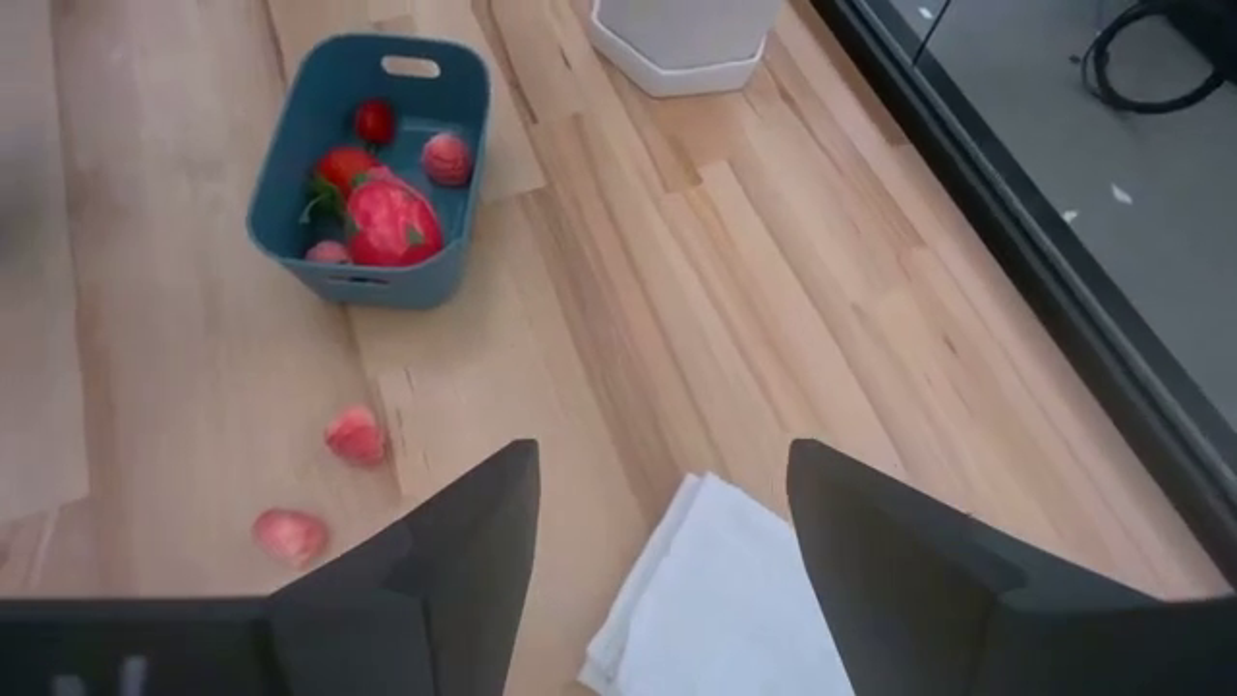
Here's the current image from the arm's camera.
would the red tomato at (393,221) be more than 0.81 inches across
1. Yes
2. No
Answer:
1
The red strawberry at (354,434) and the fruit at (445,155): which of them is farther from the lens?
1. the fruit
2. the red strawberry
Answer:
1
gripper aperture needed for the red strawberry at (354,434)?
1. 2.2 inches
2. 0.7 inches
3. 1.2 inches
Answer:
3
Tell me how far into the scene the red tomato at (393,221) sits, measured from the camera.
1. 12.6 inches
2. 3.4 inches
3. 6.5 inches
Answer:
1
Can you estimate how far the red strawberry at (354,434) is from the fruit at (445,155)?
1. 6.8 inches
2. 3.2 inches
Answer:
1
